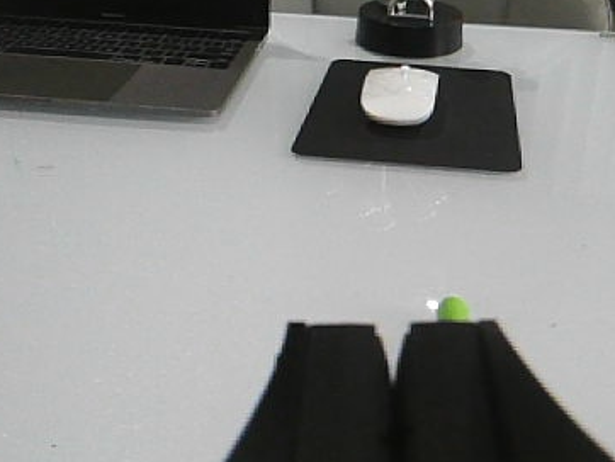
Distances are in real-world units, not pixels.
Q: Can you estimate how far pixel (220, 276) is from pixel (248, 354)? No need to be exact. Answer in a sentence.
A: That's roughly 3 inches.
Q: What is the distance between the camera and pixel (440, 101)? No need to be exact. Tell me briefly.
A: 26 inches.
Q: Checking: how far is pixel (58, 410) from pixel (406, 355)? No need to be exact. Answer in a sentence.
A: They're about 12 inches apart.
